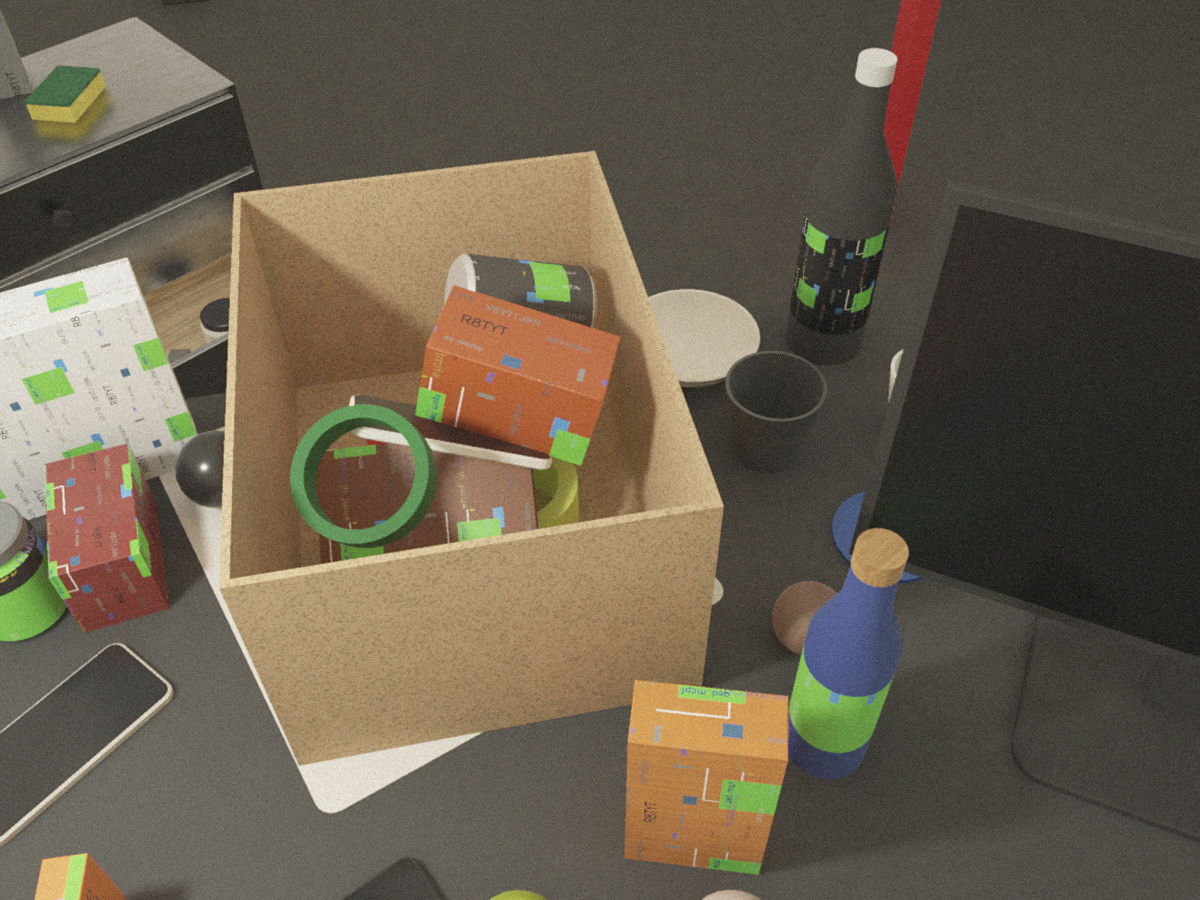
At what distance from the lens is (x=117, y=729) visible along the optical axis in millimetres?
804

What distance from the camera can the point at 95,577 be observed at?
83.1cm

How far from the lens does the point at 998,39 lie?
3259 mm

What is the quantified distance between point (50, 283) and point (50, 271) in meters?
0.92

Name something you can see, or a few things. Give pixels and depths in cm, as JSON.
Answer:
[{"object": "bowl", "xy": [703, 334], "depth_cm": 109.9}]

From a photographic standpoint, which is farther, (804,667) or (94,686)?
(94,686)

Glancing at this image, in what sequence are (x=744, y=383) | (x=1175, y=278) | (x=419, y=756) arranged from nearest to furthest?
(x=1175, y=278) → (x=419, y=756) → (x=744, y=383)

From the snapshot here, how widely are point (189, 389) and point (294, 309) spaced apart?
0.87 m

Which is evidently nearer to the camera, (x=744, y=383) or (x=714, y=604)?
(x=714, y=604)

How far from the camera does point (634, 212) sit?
2682 millimetres

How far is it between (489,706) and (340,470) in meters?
0.23

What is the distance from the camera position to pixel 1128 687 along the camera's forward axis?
0.82 m

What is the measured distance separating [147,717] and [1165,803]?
731 millimetres

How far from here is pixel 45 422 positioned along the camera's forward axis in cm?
88.9

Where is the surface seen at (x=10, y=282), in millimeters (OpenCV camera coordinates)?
(-883, -251, 1644)

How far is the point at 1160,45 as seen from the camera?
3.23 metres

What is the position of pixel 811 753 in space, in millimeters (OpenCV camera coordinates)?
(148, 212, 766)

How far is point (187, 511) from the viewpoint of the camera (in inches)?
37.52
